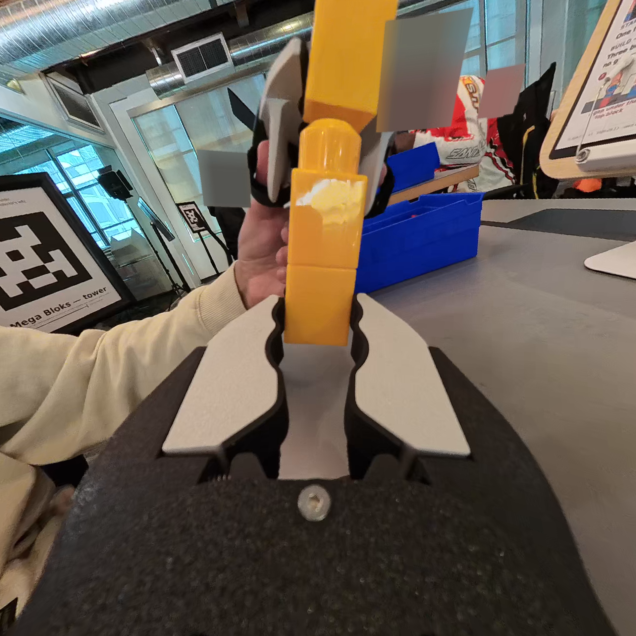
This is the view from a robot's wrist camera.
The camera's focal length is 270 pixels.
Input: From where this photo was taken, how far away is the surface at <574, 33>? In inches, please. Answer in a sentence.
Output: In camera coordinates, the surface at <574, 33> has a depth of 158.9 in.
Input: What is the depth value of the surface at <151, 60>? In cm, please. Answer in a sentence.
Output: The surface at <151, 60> has a depth from the camera of 351.4 cm.
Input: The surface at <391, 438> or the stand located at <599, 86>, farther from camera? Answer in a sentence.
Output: Between the surface at <391, 438> and the stand located at <599, 86>, the more distant from the lens is the stand located at <599, 86>.
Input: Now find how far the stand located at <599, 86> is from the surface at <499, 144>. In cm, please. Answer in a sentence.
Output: The real-world distance between the surface at <499, 144> and the stand located at <599, 86> is approximately 99.6 cm.
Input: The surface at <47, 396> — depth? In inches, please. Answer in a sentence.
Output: The depth of the surface at <47, 396> is 12.6 in.
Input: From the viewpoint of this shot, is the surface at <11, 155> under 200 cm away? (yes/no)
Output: no
